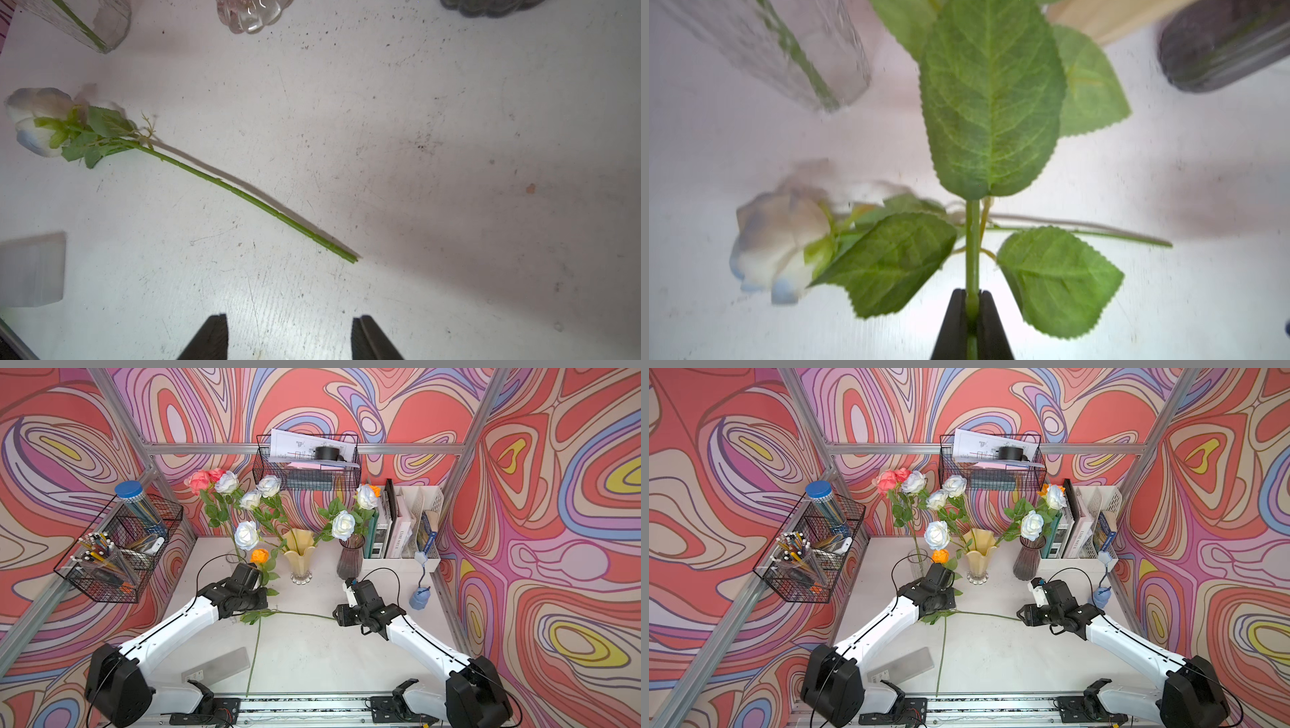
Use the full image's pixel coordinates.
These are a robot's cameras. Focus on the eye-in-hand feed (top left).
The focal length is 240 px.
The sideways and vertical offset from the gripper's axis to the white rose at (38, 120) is 30.3 cm left and 3.2 cm up.
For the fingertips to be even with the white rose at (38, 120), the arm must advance 22.4 cm.
